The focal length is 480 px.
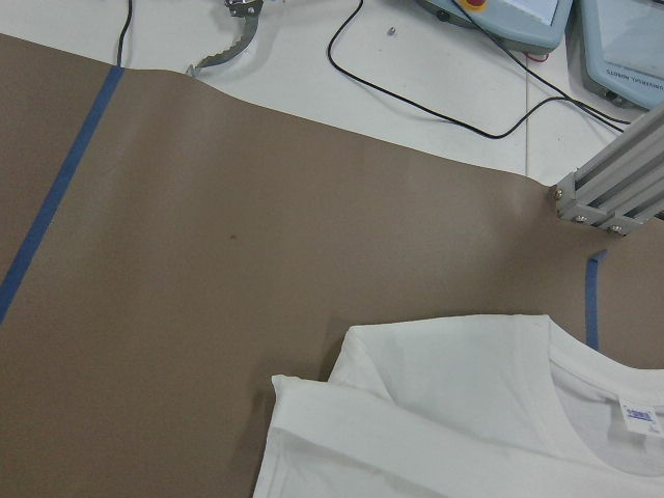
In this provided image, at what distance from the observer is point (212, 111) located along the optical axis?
1.224ft

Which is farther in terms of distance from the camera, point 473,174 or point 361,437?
point 473,174

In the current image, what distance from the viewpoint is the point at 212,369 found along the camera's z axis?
11.77 inches

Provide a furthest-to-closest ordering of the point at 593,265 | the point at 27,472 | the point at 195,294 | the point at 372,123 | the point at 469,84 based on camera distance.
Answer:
the point at 469,84, the point at 372,123, the point at 593,265, the point at 195,294, the point at 27,472

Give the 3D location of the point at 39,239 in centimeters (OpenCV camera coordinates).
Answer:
(-18.8, -0.8, 30.9)

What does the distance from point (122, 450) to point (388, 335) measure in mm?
176

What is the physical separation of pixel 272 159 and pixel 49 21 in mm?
332

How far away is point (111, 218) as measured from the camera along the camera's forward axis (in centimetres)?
32.4

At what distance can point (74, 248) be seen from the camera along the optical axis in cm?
31.1

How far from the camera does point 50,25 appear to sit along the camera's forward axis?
0.501 meters

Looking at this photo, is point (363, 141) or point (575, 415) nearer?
point (575, 415)

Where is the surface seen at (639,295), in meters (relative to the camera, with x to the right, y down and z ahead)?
(0.248, 0.035, 0.388)

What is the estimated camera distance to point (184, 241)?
328 mm

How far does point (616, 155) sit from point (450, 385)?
0.202 metres

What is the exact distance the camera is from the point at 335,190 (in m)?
0.369

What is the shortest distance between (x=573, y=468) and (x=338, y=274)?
20.3 cm

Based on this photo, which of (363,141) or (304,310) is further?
(363,141)

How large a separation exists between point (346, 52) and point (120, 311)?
408 millimetres

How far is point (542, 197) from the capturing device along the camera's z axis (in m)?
0.402

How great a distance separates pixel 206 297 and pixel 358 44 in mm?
397

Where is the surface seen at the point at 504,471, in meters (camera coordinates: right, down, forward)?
(0.111, 0.142, 0.311)

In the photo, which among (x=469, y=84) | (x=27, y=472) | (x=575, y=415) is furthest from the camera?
(x=469, y=84)

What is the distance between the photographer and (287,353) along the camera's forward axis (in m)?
0.313
